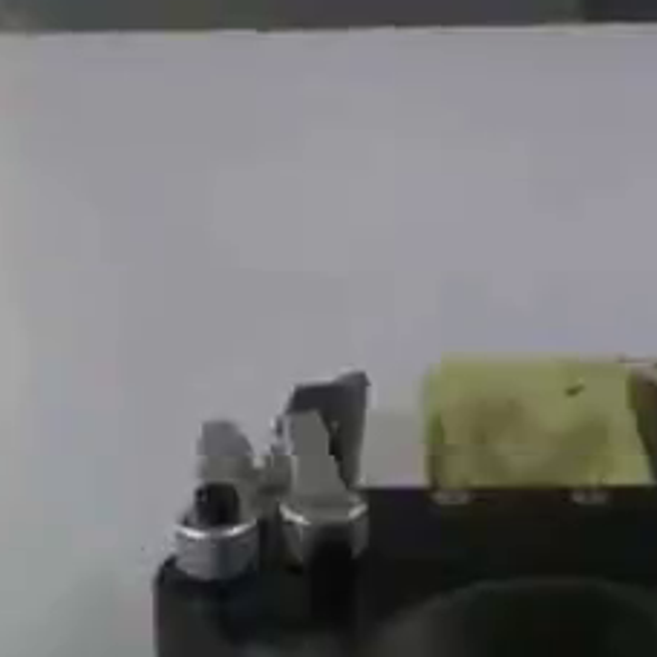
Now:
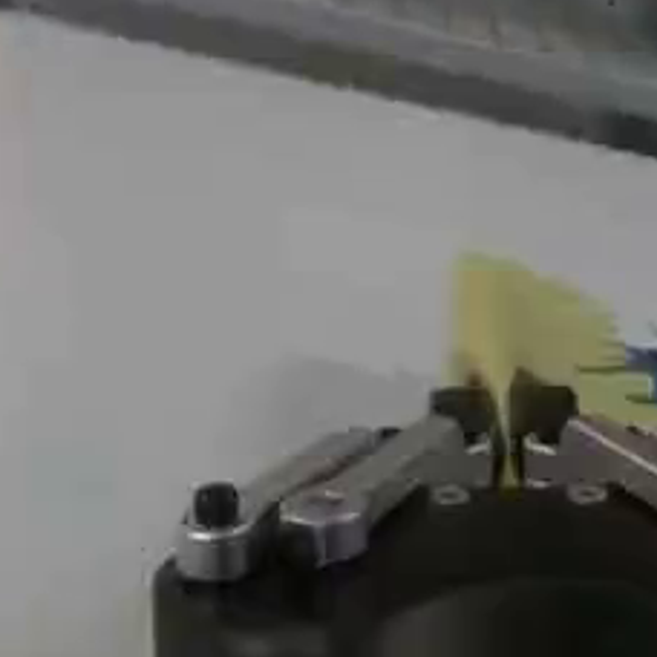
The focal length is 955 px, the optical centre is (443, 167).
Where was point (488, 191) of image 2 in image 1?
[415, 91]
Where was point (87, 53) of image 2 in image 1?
[21, 52]
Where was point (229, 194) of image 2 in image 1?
[162, 153]
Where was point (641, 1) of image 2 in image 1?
out of view
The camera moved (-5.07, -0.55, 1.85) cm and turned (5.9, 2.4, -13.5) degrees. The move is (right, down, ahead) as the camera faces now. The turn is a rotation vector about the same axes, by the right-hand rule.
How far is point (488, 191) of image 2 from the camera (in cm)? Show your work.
Same point in image 1: (415, 91)
Lens distortion: small
Without the rotation = (415, 91) rotated by (-5.9, -2.4, 13.5) degrees = (382, 179)
Shift in x = 382 − 488 = -106 px
Pixels from centre = 382 − 443 = -61 px
Depth = (focal length × move right − pixels from centre × move ahead) / shift = (955 × (-5.07) − (-61) × 1.85) / (-106) = (-4841.85 − (-112.85)) / (-106) = -4729 / (-106) = 44.6 cm
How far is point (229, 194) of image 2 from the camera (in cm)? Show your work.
Same point in image 1: (162, 153)
Lens distortion: small
Without the rotation = (162, 153) rotated by (-5.9, -2.4, 13.5) degrees = (118, 180)
Shift in x = 118 − 229 = -111 px
Pixels from centre = 118 − 443 = -325 px
Depth = (focal length × move right − pixels from centre × move ahead) / shift = (955 × (-5.07) − (-325) × 1.85) / (-111) = (-4841.85 − (-601.25)) / (-111) = -4240.6 / (-111) = 38.2 cm
